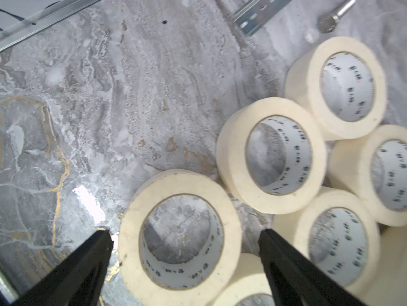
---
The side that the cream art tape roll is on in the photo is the right.
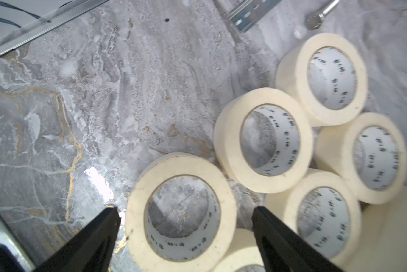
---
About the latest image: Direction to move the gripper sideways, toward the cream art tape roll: right.
